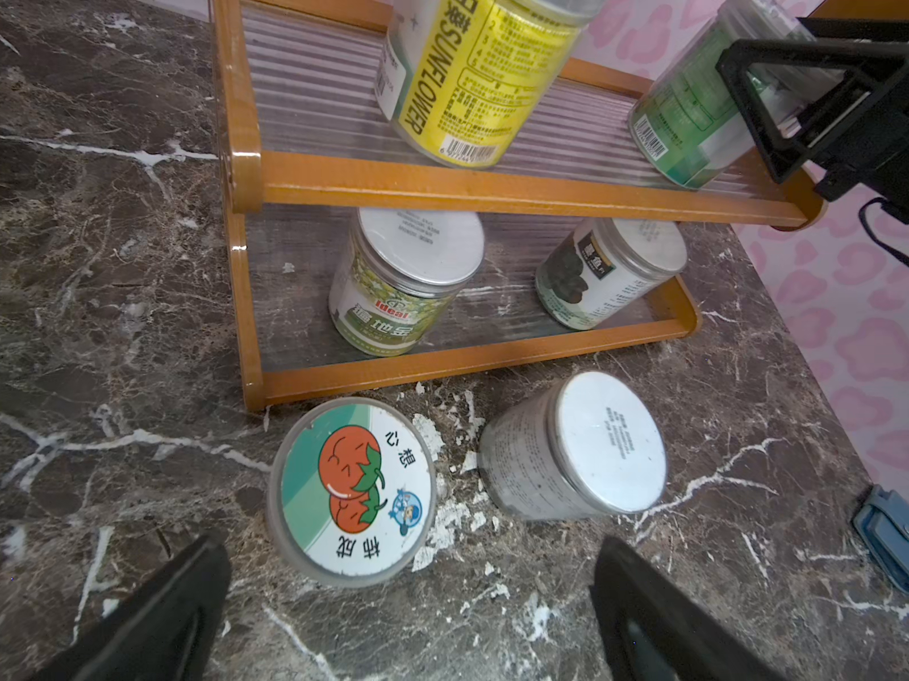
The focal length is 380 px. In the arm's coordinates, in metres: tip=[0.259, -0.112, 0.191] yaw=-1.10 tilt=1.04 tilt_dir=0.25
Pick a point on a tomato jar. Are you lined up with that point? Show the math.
Tomato jar: pixel (353, 471)
Spot straight below the gripper: (337, 565)
Offset right in the picture: about 0.005 m
Offset up in the picture: about 0.038 m
Picture right, in the arm's axes = (cos(yaw), sin(yaw)) = (cos(-1.10), sin(-1.10)) = (0.454, -0.891)
Picture up, in the arm's axes = (-sin(yaw), cos(yaw)) = (0.891, 0.454)
Move = offset right * picture right + offset up * picture up = 0.005 * (0.454, -0.891) + 0.038 * (0.891, 0.454) = (0.036, 0.013) m
Target = tip + move = (0.259, -0.112) + (0.036, 0.013) = (0.295, -0.099) m
Length of the move = sqrt(0.036^2 + 0.013^2) = 0.038 m
Lined up (within 0.02 m)? 0.038 >= 0.02, so no
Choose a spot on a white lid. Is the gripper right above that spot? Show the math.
White lid: pixel (607, 431)
Spot straight below the gripper: (337, 565)
Offset right in the picture: about 0.161 m
Offset up in the picture: about 0.070 m
Picture right, in the arm's axes = (cos(yaw), sin(yaw)) = (cos(-1.10), sin(-1.10)) = (0.454, -0.891)
Picture up, in the arm's axes = (-sin(yaw), cos(yaw)) = (0.891, 0.454)
Move = offset right * picture right + offset up * picture up = 0.161 * (0.454, -0.891) + 0.070 * (0.891, 0.454) = (0.135, -0.112) m
Target = tip + move = (0.259, -0.112) + (0.135, -0.112) = (0.394, -0.224) m
Length of the move = sqrt(0.135^2 + (-0.112)^2) = 0.175 m
Lined up (within 0.02 m)? 0.175 >= 0.02, so no
